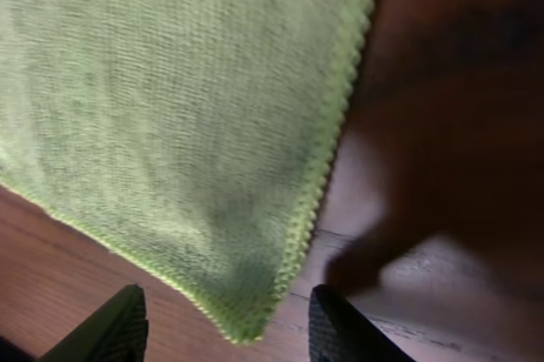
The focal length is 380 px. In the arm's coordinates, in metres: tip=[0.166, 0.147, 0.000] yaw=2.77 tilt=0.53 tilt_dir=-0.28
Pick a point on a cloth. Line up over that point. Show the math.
Cloth: at (131, 88)
Where the gripper would land: (240, 293)
Offset right in the image ≈ -0.038 m
Offset up in the image ≈ 0.048 m
Image right, in the arm's axes = (cos(yaw), sin(yaw)) = (cos(2.77), sin(2.77)) = (-0.932, 0.363)
Image up, in the arm's axes = (-sin(yaw), cos(yaw)) = (-0.363, -0.932)
Move = offset right * image right + offset up * image up = -0.038 * (-0.932, 0.363) + 0.048 * (-0.363, -0.932) = (0.018, -0.059) m
New position = tip + move = (0.166, 0.147) + (0.018, -0.059) = (0.184, 0.088) m
Distance to move = sqrt(0.018^2 + (-0.059)^2) = 0.062 m
Lined up already (within 0.02 m)? 0.062 >= 0.02, so no
